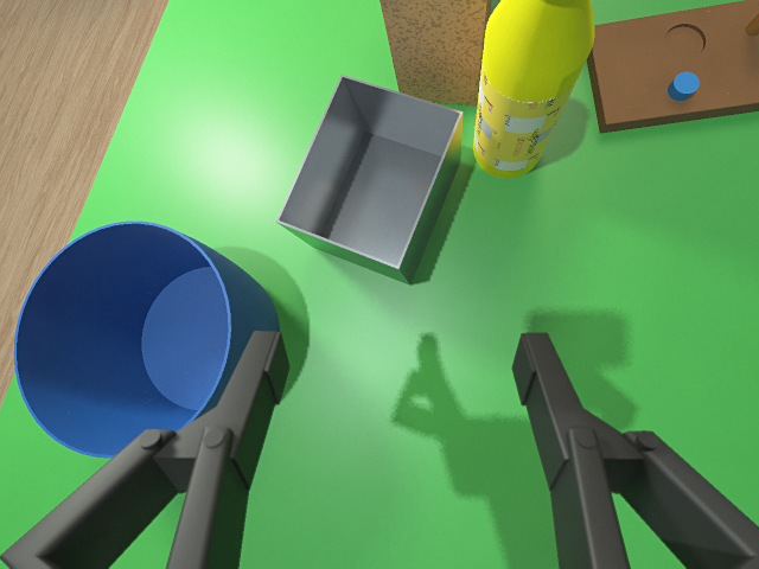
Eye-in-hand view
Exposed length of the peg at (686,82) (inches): 0.4
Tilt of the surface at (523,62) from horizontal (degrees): 67
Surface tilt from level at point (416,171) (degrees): 0
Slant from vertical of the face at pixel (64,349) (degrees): 5
